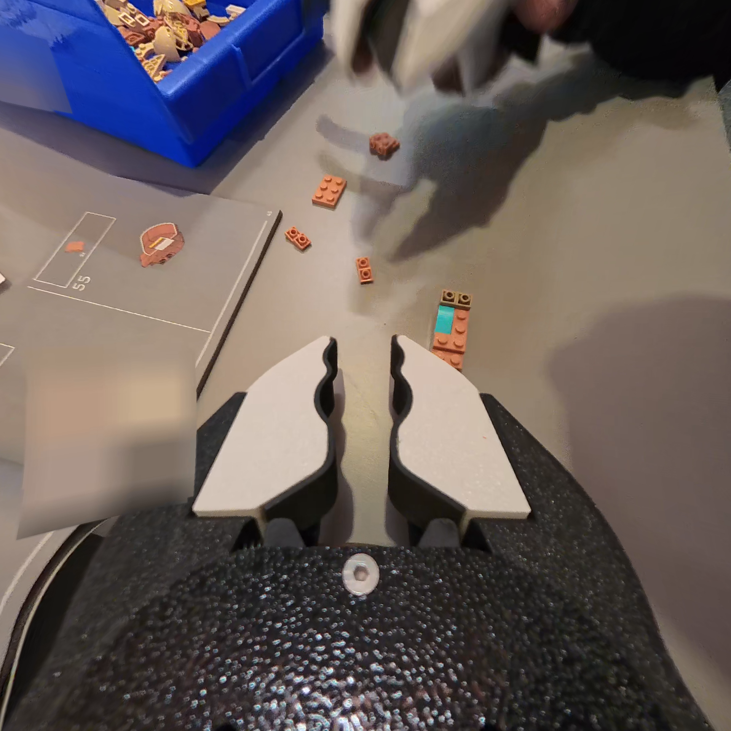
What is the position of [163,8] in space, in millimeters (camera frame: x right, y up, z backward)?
(-180, 319, -274)

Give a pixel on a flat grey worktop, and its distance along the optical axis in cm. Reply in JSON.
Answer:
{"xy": [593, 245], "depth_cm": 19.3}

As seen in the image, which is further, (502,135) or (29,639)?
(502,135)

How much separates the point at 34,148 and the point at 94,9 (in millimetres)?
154

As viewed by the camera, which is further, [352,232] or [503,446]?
[352,232]

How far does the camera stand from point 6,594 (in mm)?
97

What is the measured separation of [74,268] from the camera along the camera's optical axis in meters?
0.184

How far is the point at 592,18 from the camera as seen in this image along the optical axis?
20.6 cm

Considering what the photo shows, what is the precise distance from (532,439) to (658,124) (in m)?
0.311

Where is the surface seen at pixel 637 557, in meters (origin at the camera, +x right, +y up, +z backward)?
(0.118, -0.083, -0.133)

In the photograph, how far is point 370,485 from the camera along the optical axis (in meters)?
0.144

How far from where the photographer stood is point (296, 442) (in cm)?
7.7

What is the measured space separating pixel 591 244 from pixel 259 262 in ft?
0.682

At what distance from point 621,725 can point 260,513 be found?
0.192 feet

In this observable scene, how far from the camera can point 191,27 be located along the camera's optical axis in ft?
0.807

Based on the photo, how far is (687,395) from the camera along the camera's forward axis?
6.25 inches

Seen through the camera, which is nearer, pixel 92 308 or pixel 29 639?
pixel 29 639

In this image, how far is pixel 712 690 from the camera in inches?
4.62
